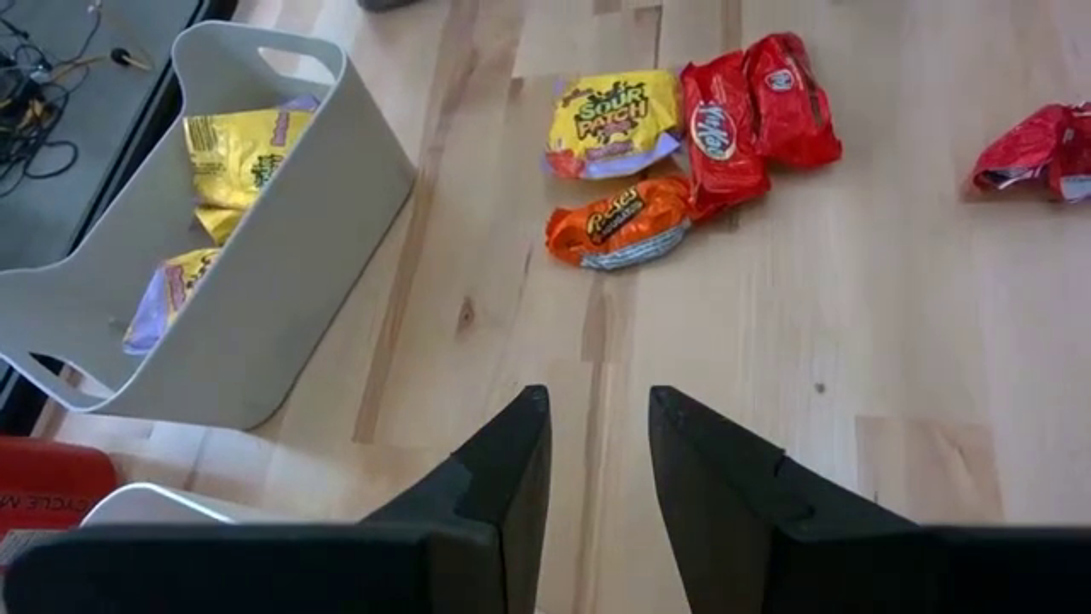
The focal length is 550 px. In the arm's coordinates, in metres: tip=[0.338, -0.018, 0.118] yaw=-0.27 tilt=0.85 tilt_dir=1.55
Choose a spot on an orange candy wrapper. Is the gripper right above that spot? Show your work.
Orange candy wrapper: at (607, 236)
Going straight down, the gripper lands at: (661, 499)
Error right in the image ~ -0.013 m
Error up in the image ~ 0.113 m
Image right, in the arm's axes = (cos(yaw), sin(yaw)) = (cos(-0.27), sin(-0.27)) = (0.964, -0.267)
Image up, in the arm's axes = (-sin(yaw), cos(yaw)) = (0.267, 0.964)
Move = error right * image right + error up * image up = -0.013 * (0.964, -0.267) + 0.113 * (0.267, 0.964) = (0.018, 0.112) m
New position = tip + move = (0.338, -0.018) + (0.018, 0.112) = (0.356, 0.094) m
Length of the move = sqrt(0.018**2 + 0.112**2) = 0.113 m
Lined up (within 0.02 m)? 0.113 >= 0.02, so no
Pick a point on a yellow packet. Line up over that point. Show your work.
Yellow packet: at (616, 128)
Going straight down, the gripper lands at: (661, 499)
Error right in the image ~ -0.005 m
Error up in the image ~ 0.176 m
Image right, in the arm's axes = (cos(yaw), sin(yaw)) = (cos(-0.27), sin(-0.27)) = (0.964, -0.267)
Image up, in the arm's axes = (-sin(yaw), cos(yaw)) = (0.267, 0.964)
Move = error right * image right + error up * image up = -0.005 * (0.964, -0.267) + 0.176 * (0.267, 0.964) = (0.042, 0.171) m
New position = tip + move = (0.338, -0.018) + (0.042, 0.171) = (0.380, 0.153) m
Length of the move = sqrt(0.042**2 + 0.171**2) = 0.176 m
Lined up to begin with (within 0.02 m)? 0.176 >= 0.02, so no
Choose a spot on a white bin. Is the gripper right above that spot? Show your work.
White bin: at (213, 377)
Going straight down, the gripper lands at: (661, 499)
Error right in the image ~ -0.187 m
Error up in the image ~ 0.051 m
Image right, in the arm's axes = (cos(yaw), sin(yaw)) = (cos(-0.27), sin(-0.27)) = (0.964, -0.267)
Image up, in the arm's axes = (-sin(yaw), cos(yaw)) = (0.267, 0.964)
Move = error right * image right + error up * image up = -0.187 * (0.964, -0.267) + 0.051 * (0.267, 0.964) = (-0.167, 0.099) m
New position = tip + move = (0.338, -0.018) + (-0.167, 0.099) = (0.171, 0.081) m
Length of the move = sqrt((-0.167)**2 + 0.099**2) = 0.194 m
Lined up (within 0.02 m)? 0.194 >= 0.02, so no
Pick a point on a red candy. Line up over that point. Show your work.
Red candy: at (725, 161)
Going straight down, the gripper lands at: (661, 499)
Error right in the image ~ 0.043 m
Error up in the image ~ 0.143 m
Image right, in the arm's axes = (cos(yaw), sin(yaw)) = (cos(-0.27), sin(-0.27)) = (0.964, -0.267)
Image up, in the arm's axes = (-sin(yaw), cos(yaw)) = (0.267, 0.964)
Move = error right * image right + error up * image up = 0.043 * (0.964, -0.267) + 0.143 * (0.267, 0.964) = (0.080, 0.126) m
New position = tip + move = (0.338, -0.018) + (0.080, 0.126) = (0.418, 0.108) m
Length of the move = sqrt(0.080**2 + 0.126**2) = 0.149 m
Lined up to begin with (within 0.02 m)? 0.149 >= 0.02, so no
